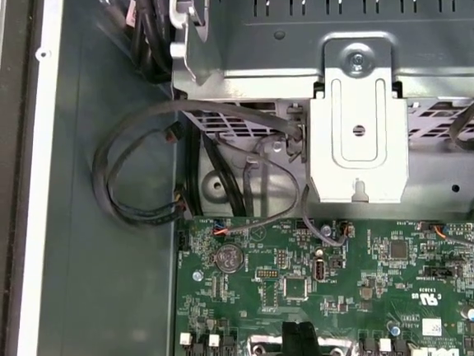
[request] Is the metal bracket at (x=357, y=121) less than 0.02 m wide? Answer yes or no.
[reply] no
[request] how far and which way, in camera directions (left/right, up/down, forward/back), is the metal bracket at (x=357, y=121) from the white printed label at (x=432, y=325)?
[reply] left: 0.073 m; up: 0.130 m; back: 0.067 m
